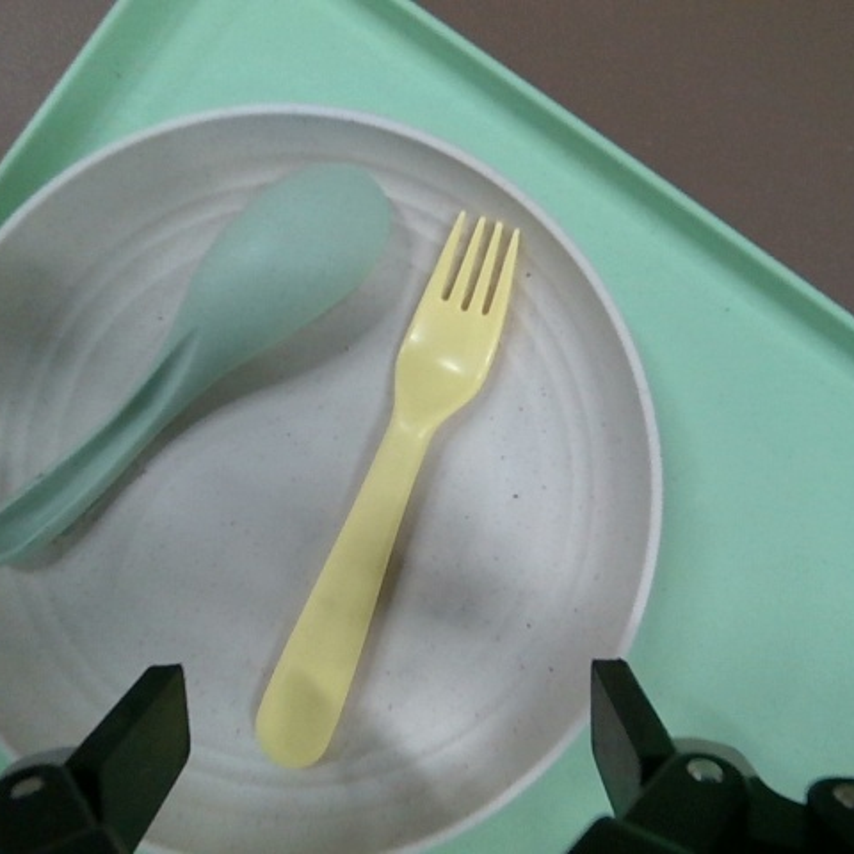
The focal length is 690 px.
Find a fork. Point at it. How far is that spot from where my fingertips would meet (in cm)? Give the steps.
Where the fingertips would meet: at (391, 680), depth ≈ 16.4 cm
Fork: at (445, 354), depth ≈ 19.0 cm
Forward = object depth - fingertip depth = 19.0 - 16.4 = 2.6 cm
Right of the fingertips ≈ 1.3 cm
Down from the fingertips ≈ -8.0 cm
Distance = √(forward² + right² + down²) = √(2.6² + 1.3² + (-8.0)²) = 8.5 cm
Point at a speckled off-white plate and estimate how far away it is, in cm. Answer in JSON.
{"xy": [529, 534], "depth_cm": 19.6}
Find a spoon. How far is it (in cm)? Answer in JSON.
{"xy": [303, 244], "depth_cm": 17.7}
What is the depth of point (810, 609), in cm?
19.1
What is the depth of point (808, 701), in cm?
19.0
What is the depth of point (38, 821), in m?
0.097
